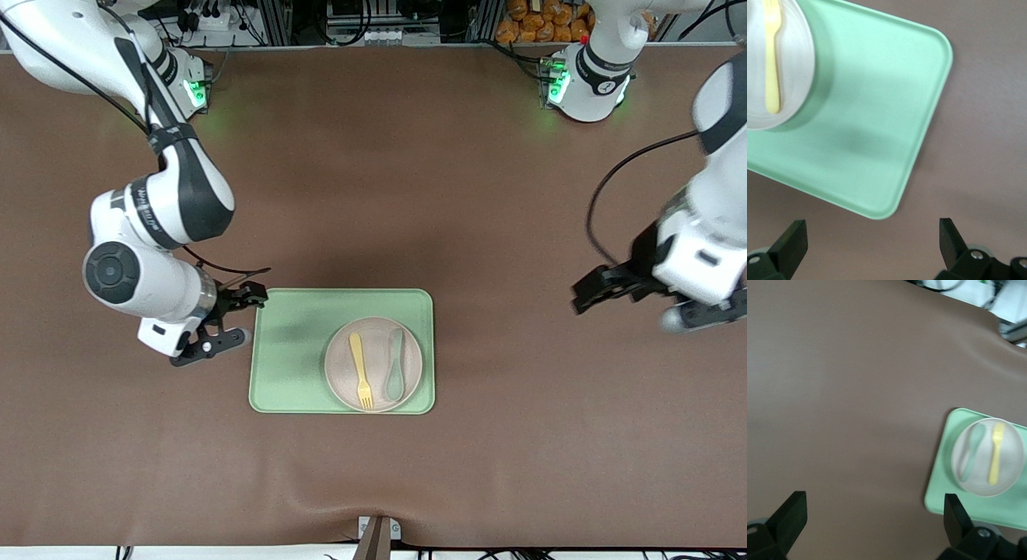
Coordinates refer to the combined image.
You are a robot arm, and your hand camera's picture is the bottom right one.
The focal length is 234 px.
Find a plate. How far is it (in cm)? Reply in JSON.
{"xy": [1009, 464], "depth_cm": 59.4}
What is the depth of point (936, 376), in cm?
55.8
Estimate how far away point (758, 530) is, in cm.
10.5
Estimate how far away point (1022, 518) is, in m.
0.62
